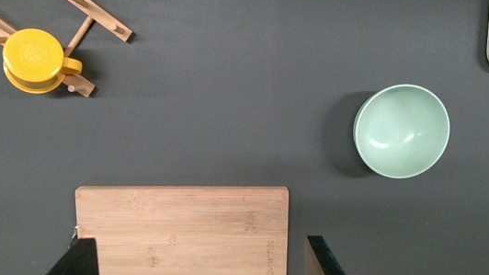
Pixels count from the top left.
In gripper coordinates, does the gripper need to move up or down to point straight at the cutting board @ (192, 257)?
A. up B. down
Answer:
B
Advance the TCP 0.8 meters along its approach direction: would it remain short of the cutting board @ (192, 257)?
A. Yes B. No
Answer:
B
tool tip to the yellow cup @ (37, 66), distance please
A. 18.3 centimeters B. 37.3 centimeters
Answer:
B
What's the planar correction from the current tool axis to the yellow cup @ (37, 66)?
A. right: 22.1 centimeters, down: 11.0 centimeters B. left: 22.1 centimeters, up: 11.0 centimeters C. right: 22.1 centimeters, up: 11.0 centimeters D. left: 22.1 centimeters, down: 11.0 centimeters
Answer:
B
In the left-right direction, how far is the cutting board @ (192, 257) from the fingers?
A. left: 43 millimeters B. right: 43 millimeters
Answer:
A
